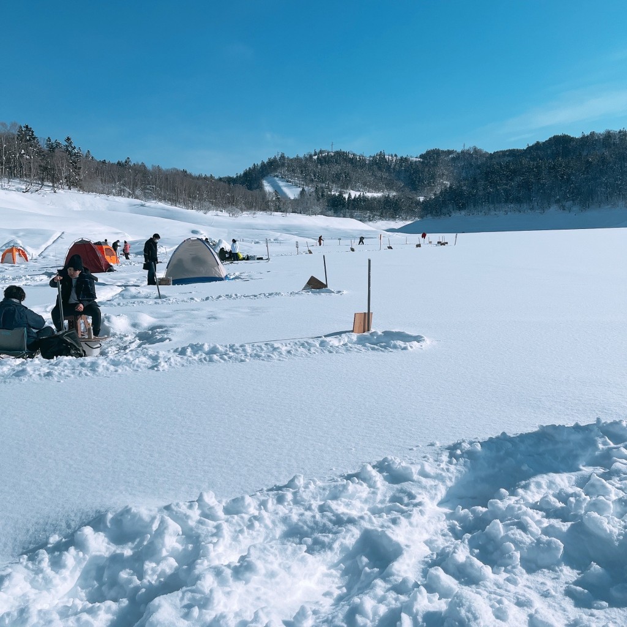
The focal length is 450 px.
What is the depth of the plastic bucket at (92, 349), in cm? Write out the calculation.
Endpoints: (81, 345), (101, 345)
True span ≈ 28.1 cm
Span in pixels = 101 − 81 = 20 px
Depth = focal length × true span / span in pixels = 450 × 28.1 / 20 = 632.2 cm
